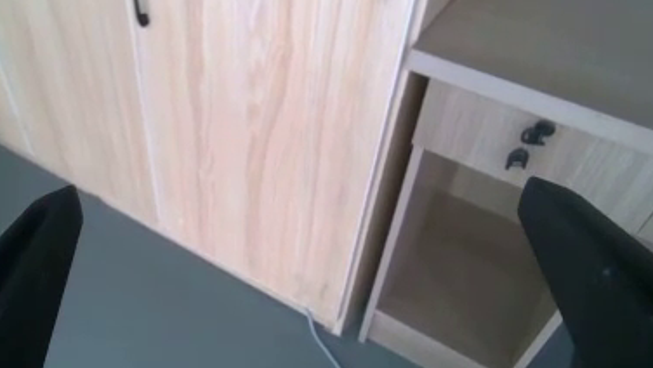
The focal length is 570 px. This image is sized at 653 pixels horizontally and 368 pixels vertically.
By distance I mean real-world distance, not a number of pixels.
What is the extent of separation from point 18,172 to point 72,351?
509 mm

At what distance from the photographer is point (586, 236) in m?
0.115

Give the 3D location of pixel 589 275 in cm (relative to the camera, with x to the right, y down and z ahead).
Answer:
(4.8, 1.7, 11.1)

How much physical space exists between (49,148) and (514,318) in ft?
3.330

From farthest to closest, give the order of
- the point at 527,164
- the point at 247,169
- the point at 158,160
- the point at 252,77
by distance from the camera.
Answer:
the point at 158,160, the point at 247,169, the point at 252,77, the point at 527,164

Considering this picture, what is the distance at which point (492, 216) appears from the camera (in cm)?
124.5

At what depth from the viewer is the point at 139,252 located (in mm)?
1202

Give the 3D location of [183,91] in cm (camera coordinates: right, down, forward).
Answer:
(-22.8, -14.7, 89.3)

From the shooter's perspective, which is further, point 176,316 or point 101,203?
point 101,203

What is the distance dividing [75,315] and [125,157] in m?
0.339

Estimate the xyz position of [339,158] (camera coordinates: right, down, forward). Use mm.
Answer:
(16, -34, 836)

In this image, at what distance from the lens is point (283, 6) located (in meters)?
0.727

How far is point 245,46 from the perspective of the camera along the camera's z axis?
0.788 meters

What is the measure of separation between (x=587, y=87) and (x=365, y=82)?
0.245 meters

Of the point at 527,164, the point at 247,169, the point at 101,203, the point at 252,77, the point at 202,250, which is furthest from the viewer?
the point at 101,203

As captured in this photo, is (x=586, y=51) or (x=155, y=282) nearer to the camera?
(x=586, y=51)

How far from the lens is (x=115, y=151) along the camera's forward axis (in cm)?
108.0

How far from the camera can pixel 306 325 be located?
1147mm

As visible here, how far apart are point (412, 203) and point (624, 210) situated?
28.4 cm

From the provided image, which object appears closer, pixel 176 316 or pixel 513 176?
pixel 513 176

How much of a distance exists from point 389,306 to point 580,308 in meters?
0.991

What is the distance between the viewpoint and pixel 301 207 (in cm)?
93.1

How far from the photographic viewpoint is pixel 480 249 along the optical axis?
119.1 centimetres
